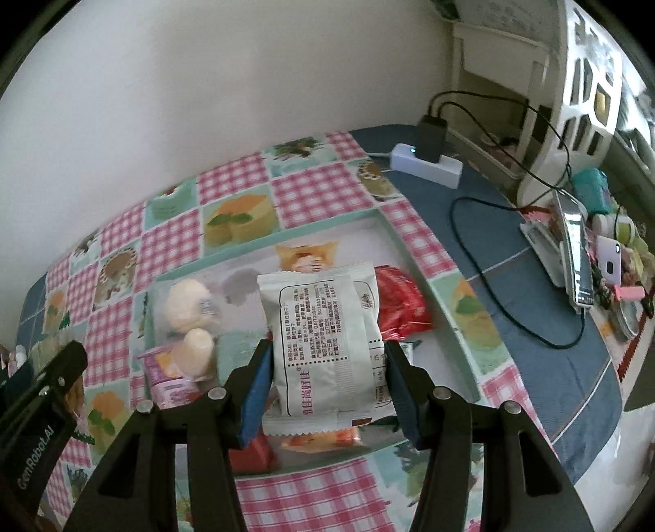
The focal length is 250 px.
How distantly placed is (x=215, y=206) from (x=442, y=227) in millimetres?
337

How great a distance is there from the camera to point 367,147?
0.412m

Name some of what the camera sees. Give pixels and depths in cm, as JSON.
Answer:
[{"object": "red packet", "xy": [399, 305], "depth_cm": 20.3}, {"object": "orange packet", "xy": [307, 256], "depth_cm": 23.2}, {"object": "white printed packet", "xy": [324, 336], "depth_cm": 10.6}, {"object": "mint-rimmed tray", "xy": [445, 355], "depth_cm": 21.0}]

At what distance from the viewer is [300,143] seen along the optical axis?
416 millimetres

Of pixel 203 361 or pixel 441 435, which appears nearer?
pixel 441 435

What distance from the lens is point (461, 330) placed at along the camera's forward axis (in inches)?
8.83

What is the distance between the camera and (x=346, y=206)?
1.087 ft

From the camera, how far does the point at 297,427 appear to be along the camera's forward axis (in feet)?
0.306

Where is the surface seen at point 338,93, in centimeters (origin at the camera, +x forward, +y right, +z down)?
(39.0, 2.3, -36.6)

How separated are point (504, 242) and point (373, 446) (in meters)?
0.297

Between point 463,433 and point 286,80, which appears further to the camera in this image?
point 286,80

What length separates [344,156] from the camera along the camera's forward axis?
1.297 feet

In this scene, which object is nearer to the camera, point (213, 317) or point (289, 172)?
point (213, 317)

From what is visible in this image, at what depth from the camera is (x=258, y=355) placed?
0.098 m

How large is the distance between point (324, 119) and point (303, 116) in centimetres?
4.3

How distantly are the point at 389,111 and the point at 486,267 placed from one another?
403 millimetres

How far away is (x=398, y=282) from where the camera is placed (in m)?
0.219

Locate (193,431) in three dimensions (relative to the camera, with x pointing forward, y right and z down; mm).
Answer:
(53, -37, 41)
